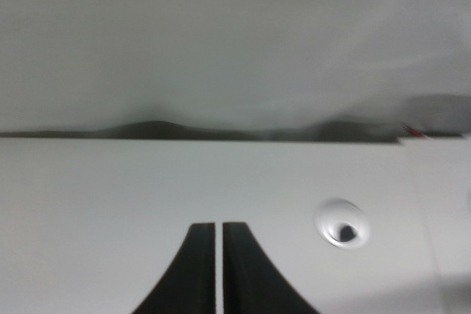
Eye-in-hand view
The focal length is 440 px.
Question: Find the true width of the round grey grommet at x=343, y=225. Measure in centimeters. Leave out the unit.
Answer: 6.2

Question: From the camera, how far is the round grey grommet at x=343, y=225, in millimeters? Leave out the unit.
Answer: 500

